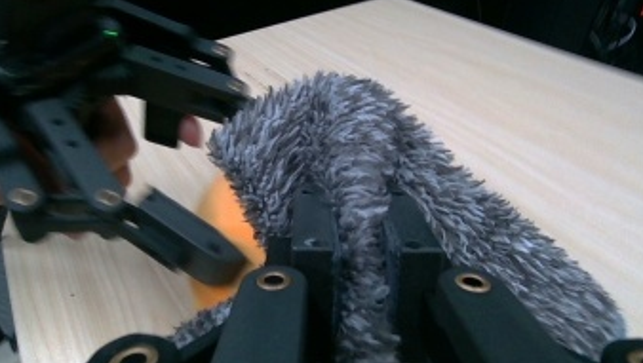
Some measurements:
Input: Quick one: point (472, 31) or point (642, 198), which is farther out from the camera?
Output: point (472, 31)
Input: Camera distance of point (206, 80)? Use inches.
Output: 6.7
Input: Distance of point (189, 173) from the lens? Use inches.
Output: 13.2
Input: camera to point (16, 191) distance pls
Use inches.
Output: 4.7
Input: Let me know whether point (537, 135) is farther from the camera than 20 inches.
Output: no
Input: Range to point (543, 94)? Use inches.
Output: 17.0
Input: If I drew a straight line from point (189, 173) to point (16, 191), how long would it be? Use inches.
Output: 8.5
